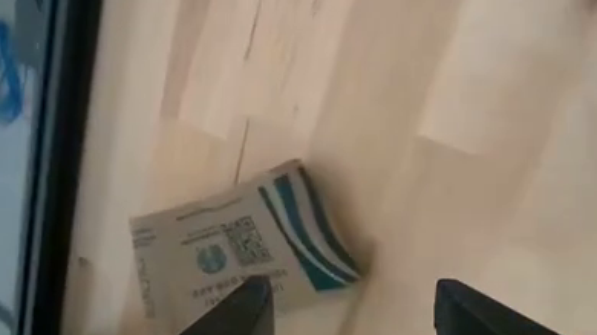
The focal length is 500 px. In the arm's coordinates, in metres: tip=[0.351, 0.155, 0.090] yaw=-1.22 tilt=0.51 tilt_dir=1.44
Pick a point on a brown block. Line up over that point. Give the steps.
Brown block: at (247, 239)
Spot straight below the gripper: (450, 243)
Gap right in the image ≈ -0.083 m
Gap up in the image ≈ -0.002 m
Image right, in the arm's axes = (cos(yaw), sin(yaw)) = (cos(-1.22), sin(-1.22)) = (0.344, -0.939)
Image up, in the arm's axes = (-sin(yaw), cos(yaw)) = (0.939, 0.344)
Move = gap right * image right + gap up * image up = -0.083 * (0.344, -0.939) + (-0.002) * (0.939, 0.344) = (-0.030, 0.077) m
Target = tip + move = (0.351, 0.155) + (-0.030, 0.077) = (0.321, 0.232) m
Distance to move = sqrt((-0.030)^2 + 0.077^2) = 0.083 m
Lined up before the move (within 0.02 m)? 0.083 >= 0.02, so no
